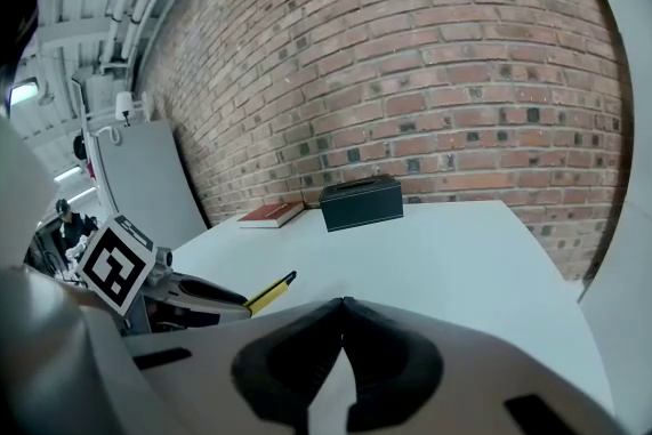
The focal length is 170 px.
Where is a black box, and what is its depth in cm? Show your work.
Position in the image: (362, 200)
Edges: (323, 210), (401, 193)
Span in the image = sqrt((401 - 323)^2 + (210 - 193)^2) = 80 px
Physical span: about 19.3 cm
Depth = focal length * physical span / span in the image = 170 * 19.3 / 80 = 41.0 cm
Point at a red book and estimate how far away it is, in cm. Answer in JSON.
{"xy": [271, 214], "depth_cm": 60.5}
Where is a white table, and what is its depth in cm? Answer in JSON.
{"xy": [472, 249], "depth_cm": 25.7}
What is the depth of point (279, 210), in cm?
62.3
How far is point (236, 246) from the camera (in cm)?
49.9
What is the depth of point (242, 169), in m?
0.732
